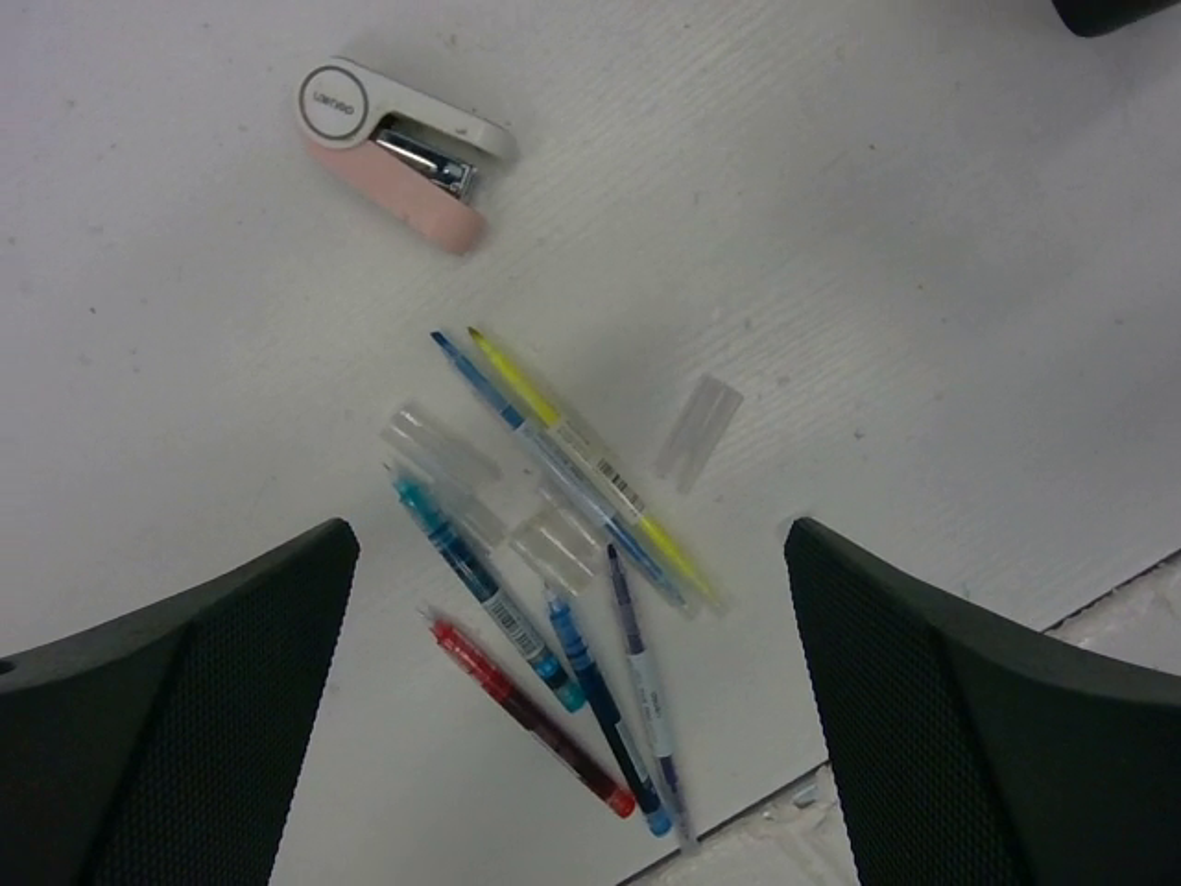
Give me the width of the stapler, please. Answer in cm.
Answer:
3.5
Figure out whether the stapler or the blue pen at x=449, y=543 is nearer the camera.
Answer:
stapler
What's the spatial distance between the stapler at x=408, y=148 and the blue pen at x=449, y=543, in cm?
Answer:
13.9
